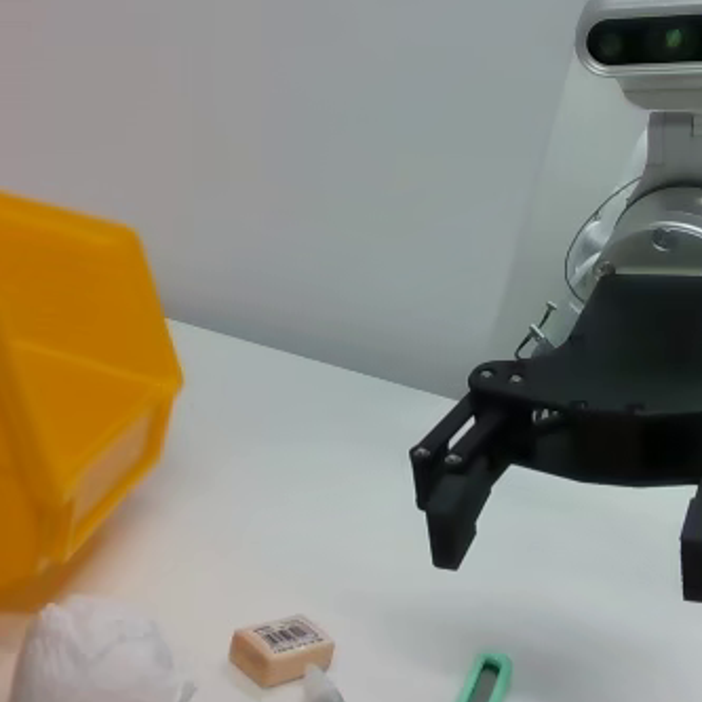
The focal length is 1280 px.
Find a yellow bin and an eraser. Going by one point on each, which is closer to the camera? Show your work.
Yellow bin: pixel (32, 298), depth ≈ 55.3 cm
Eraser: pixel (277, 650), depth ≈ 46.2 cm
Depths: 46.2 < 55.3
Answer: eraser
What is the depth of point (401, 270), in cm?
87.3
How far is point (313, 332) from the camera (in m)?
0.89
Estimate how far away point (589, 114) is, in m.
2.61
